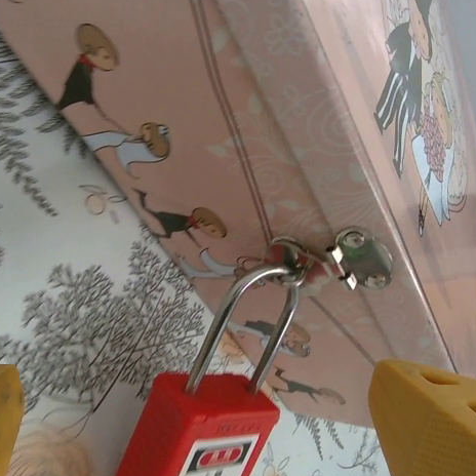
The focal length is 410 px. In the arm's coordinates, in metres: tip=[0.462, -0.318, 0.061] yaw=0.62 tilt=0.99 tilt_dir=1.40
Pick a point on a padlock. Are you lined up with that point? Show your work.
Padlock: pixel (204, 427)
Going straight down, the gripper lands at: (79, 365)
Error right in the picture: about 0.015 m
Error up in the picture: about -0.015 m
Picture right, in the arm's axes = (cos(yaw), sin(yaw)) = (cos(0.62), sin(0.62)) = (0.814, 0.581)
Picture up, in the arm's axes = (-sin(yaw), cos(yaw)) = (-0.581, 0.814)
Move = error right * picture right + error up * picture up = 0.015 * (0.814, 0.581) + (-0.015) * (-0.581, 0.814) = (0.021, -0.003) m
Target = tip + move = (0.462, -0.318) + (0.021, -0.003) = (0.483, -0.321) m
Distance to move = sqrt(0.021^2 + (-0.003)^2) = 0.021 m
Lined up (within 0.02 m)? 0.021 >= 0.02, so no
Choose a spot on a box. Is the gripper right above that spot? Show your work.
Box: pixel (251, 115)
Going straight down, the gripper lands at: (79, 365)
Error right in the picture: about 0.004 m
Error up in the picture: about 0.062 m
Picture right, in the arm's axes = (cos(yaw), sin(yaw)) = (cos(0.62), sin(0.62)) = (0.814, 0.581)
Picture up, in the arm's axes = (-sin(yaw), cos(yaw)) = (-0.581, 0.814)
Move = error right * picture right + error up * picture up = 0.004 * (0.814, 0.581) + 0.062 * (-0.581, 0.814) = (-0.033, 0.053) m
Target = tip + move = (0.462, -0.318) + (-0.033, 0.053) = (0.429, -0.265) m
Distance to move = sqrt((-0.033)^2 + 0.053^2) = 0.062 m
Lined up (within 0.02 m)? 0.062 >= 0.02, so no
